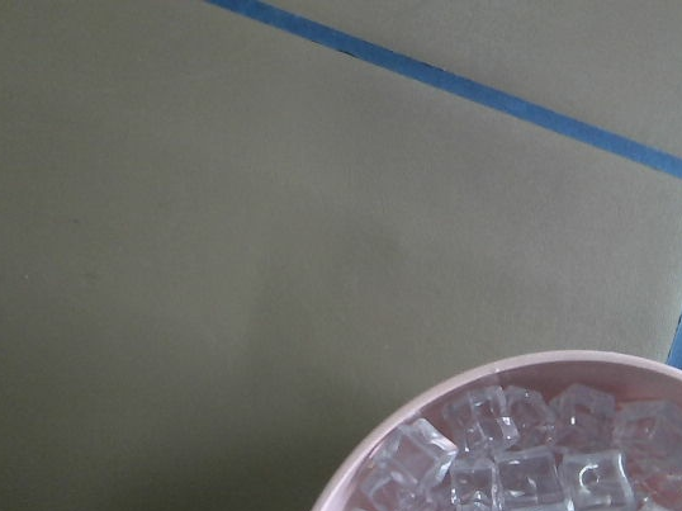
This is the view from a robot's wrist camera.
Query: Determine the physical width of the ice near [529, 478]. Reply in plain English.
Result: I'd put it at 2.3 cm.
